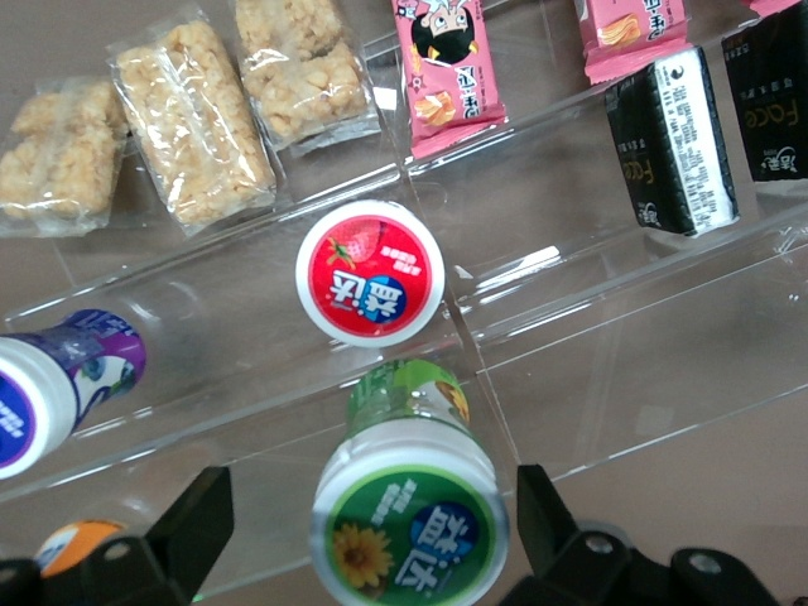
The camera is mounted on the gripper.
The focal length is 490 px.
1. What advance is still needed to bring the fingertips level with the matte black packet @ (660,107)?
58 millimeters.
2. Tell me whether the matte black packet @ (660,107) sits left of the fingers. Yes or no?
No.
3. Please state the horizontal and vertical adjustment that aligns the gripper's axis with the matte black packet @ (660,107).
Right 112 millimeters / up 127 millimeters.
